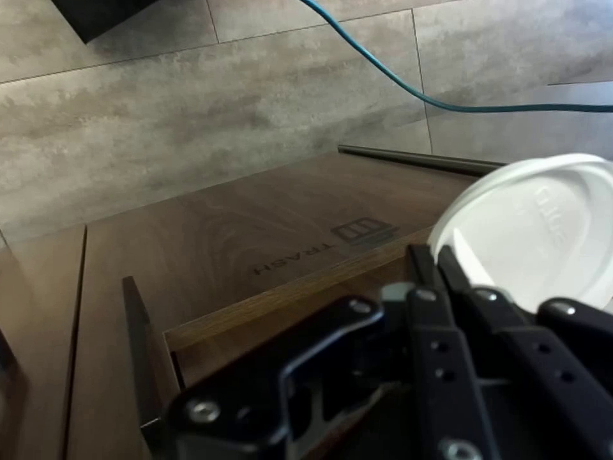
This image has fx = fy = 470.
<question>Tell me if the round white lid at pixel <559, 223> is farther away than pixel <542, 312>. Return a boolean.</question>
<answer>True</answer>
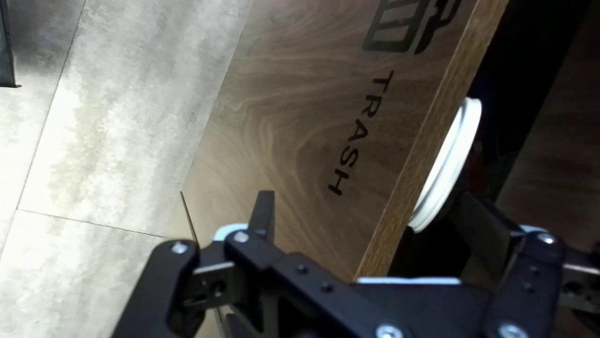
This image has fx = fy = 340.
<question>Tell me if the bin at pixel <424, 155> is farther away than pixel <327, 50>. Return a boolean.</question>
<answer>False</answer>
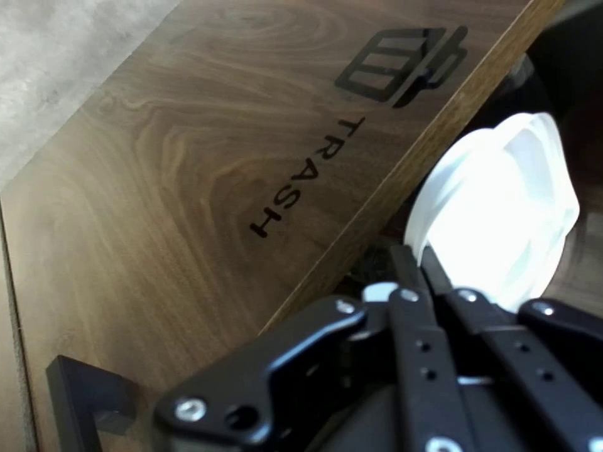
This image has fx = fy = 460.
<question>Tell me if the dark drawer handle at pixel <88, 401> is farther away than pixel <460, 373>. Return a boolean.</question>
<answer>True</answer>
